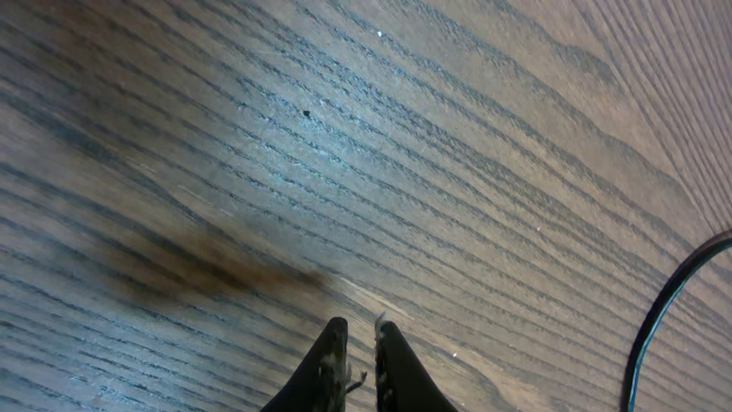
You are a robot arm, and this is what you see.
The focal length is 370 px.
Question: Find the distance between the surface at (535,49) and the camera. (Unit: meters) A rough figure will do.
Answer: 0.12

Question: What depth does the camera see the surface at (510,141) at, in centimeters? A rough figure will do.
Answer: 13

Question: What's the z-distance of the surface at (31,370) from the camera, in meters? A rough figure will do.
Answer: 0.09

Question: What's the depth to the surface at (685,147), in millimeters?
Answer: 171

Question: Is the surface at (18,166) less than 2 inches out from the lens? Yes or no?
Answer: No.

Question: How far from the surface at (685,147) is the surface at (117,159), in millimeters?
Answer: 223

